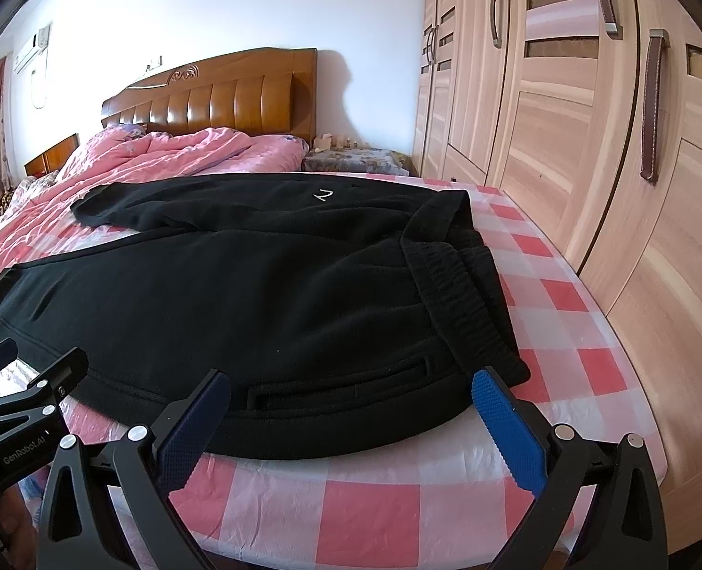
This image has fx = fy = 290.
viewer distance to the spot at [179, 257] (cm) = 30.5
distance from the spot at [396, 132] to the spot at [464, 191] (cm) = 147.2
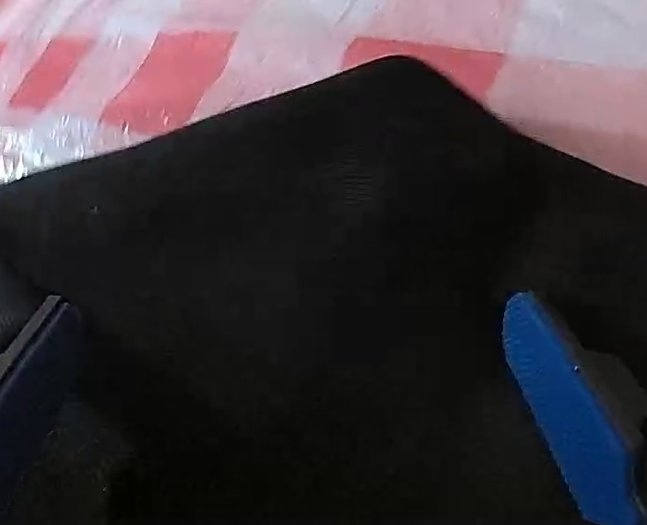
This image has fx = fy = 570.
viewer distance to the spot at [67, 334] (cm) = 10.9
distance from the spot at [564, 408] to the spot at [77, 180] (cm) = 16.5
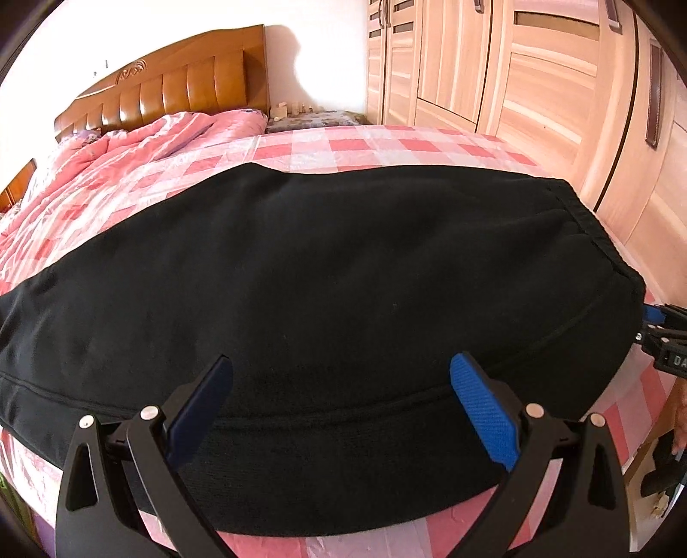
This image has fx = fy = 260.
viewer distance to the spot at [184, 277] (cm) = 16.3
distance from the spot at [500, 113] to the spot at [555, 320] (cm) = 57.5
